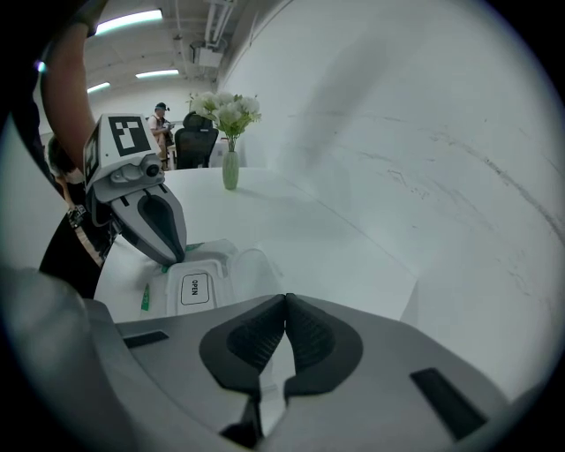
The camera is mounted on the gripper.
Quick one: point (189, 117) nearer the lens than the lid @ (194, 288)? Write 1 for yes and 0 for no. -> 0
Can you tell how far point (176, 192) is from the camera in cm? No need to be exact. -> 40 centimeters
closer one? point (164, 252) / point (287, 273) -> Point (164, 252)
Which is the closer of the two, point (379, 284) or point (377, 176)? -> Point (379, 284)
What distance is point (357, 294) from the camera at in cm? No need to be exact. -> 21 centimeters
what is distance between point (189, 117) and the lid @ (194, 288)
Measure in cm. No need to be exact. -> 160 centimeters
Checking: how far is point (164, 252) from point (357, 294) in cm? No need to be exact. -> 30 centimeters
